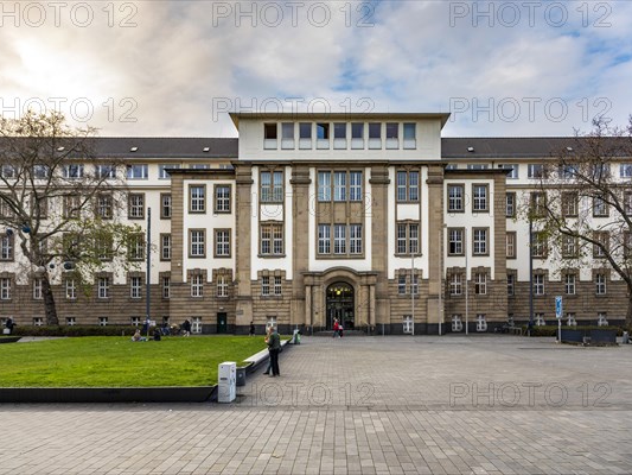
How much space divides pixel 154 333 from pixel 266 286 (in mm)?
16485

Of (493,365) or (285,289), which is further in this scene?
(285,289)

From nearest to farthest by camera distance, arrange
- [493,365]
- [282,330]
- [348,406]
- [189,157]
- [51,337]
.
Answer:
[348,406], [493,365], [51,337], [282,330], [189,157]

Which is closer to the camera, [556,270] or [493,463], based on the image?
[493,463]

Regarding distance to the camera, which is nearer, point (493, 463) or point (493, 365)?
point (493, 463)

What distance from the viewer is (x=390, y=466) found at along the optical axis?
970 cm

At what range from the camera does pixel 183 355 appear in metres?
27.3

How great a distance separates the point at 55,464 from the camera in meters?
9.92

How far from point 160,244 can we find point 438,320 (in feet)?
94.4

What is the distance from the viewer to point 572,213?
62090 mm

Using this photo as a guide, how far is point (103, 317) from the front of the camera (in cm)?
6294

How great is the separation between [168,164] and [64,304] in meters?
17.6

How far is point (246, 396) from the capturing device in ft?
55.6

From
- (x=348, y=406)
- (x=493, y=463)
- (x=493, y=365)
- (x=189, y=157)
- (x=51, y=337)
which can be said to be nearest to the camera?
(x=493, y=463)

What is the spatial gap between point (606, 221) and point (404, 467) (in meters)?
61.4

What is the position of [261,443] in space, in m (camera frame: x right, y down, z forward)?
(-0.98, 3.72, 11.28)

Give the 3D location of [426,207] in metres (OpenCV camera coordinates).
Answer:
(9.84, -2.70, 55.41)

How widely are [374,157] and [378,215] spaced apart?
5.34 meters

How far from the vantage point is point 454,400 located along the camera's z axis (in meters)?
15.9

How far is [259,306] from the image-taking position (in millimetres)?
55049

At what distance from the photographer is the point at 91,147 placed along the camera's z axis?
50245mm

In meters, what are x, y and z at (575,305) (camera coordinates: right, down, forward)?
(26.39, 6.93, 62.80)

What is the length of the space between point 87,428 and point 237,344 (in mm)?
22803
